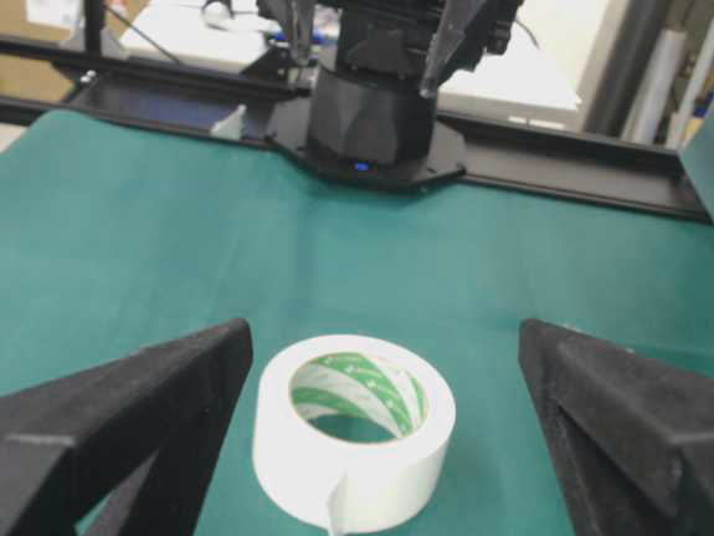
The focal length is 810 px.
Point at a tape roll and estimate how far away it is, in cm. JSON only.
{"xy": [340, 485], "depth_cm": 44.9}
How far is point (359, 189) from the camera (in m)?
0.866
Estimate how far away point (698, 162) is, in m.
1.039
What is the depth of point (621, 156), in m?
1.086
